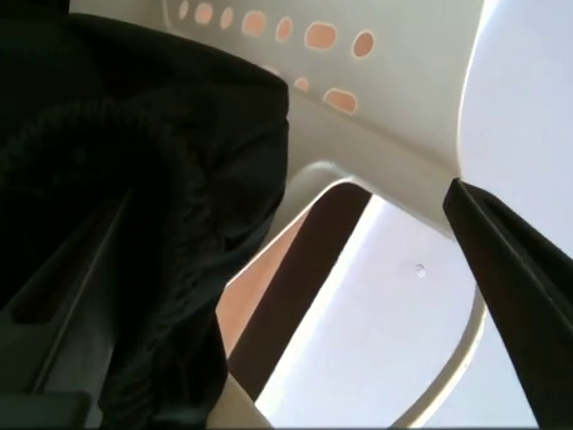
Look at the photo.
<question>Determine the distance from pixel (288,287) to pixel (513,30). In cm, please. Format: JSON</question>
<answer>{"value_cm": 48.0}</answer>
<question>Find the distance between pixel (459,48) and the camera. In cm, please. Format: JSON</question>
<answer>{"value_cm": 22.9}</answer>
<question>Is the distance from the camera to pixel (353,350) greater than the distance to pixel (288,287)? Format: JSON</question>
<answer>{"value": false}</answer>
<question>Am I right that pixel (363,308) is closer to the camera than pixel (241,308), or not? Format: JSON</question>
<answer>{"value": true}</answer>
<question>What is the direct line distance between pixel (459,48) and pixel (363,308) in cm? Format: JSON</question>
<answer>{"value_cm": 41.8}</answer>
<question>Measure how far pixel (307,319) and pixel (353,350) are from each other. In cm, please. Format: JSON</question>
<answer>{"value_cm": 9.1}</answer>
